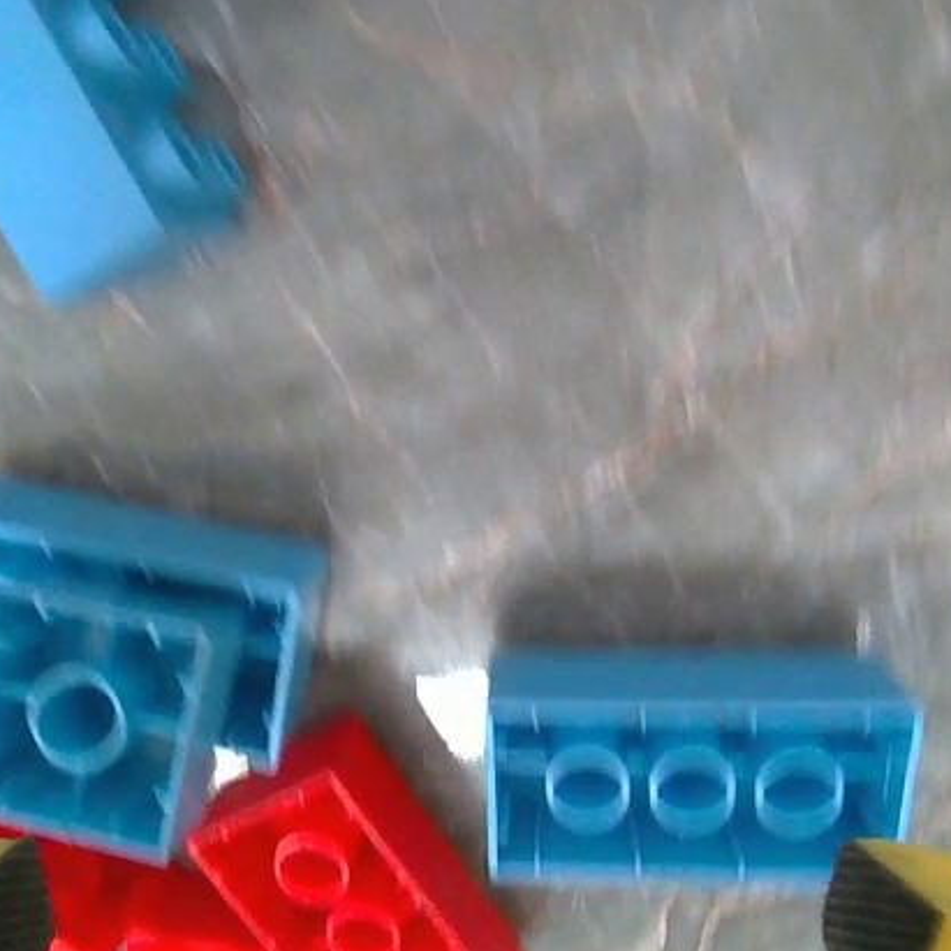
**Question:** Someone behind the camera has a finger on the blue brick at (637, 767). Should I tell them to slide it right or left to reach the red lego at (322, 850)?
**Answer:** left

**Question:** In a horizontally flipped copy of this photo, which side would the blue brick at (637, 767) be on compared with the red lego at (322, 850), right or left?
**Answer:** left

